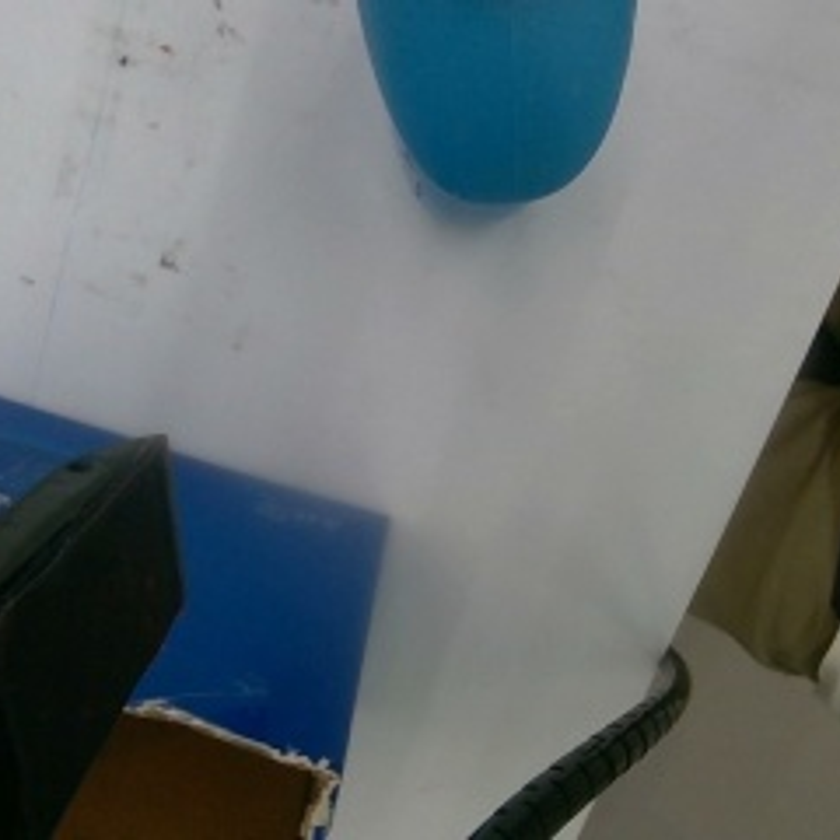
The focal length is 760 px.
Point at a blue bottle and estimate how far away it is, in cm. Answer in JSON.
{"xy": [498, 71], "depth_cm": 13.6}
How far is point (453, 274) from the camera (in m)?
0.31
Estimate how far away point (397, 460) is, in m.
0.33
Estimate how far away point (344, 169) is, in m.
0.30
